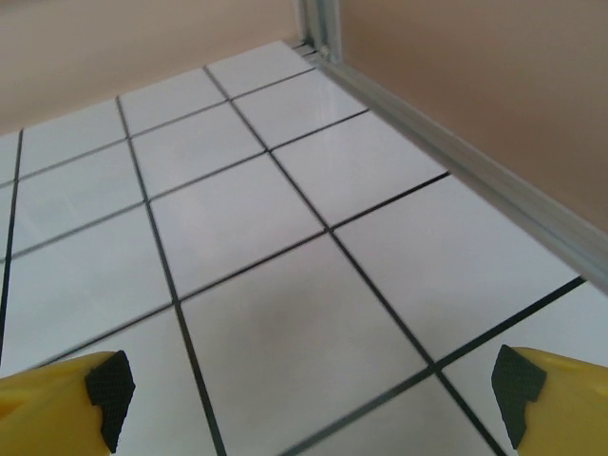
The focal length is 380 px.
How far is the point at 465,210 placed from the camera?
9.02 inches

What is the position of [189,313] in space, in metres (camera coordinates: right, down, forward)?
(-0.063, 0.045, 0.208)

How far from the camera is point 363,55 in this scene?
0.426 meters

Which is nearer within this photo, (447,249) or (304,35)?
(447,249)

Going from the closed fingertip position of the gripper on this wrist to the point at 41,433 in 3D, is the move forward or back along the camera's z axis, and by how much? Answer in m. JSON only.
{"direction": "back", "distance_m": 0.029}

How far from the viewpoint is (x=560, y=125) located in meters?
0.243

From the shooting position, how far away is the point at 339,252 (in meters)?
0.222

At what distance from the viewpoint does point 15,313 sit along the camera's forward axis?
0.226 meters

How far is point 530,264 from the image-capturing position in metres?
0.198

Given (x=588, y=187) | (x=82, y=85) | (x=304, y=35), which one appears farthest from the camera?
(x=304, y=35)

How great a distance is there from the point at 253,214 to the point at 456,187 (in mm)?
135

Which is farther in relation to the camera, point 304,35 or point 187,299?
point 304,35

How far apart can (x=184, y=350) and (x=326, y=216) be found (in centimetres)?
11.5

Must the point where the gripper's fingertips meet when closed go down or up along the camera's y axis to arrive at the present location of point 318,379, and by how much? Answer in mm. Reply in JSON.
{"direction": "down", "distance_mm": 34}

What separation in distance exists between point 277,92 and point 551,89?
0.735 feet

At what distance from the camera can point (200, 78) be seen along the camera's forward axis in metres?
0.404

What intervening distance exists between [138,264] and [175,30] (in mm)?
309

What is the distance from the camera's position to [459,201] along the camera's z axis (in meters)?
0.235

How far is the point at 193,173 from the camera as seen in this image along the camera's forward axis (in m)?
0.293

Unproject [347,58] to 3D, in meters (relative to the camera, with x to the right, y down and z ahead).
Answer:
(0.053, -0.213, 0.458)

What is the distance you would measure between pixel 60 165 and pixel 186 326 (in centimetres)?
22.5

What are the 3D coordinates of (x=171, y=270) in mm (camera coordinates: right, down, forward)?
(-81, 24, 230)

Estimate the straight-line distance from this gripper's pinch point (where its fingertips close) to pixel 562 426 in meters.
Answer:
0.052

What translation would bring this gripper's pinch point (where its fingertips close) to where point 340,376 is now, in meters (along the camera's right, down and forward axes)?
(0.015, 0.033, 0.080)

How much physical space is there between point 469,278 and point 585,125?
0.131 m

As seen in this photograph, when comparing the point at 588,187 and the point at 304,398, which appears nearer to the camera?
the point at 304,398

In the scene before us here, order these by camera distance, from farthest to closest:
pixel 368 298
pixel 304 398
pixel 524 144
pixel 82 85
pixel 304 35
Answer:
pixel 304 35
pixel 82 85
pixel 524 144
pixel 368 298
pixel 304 398
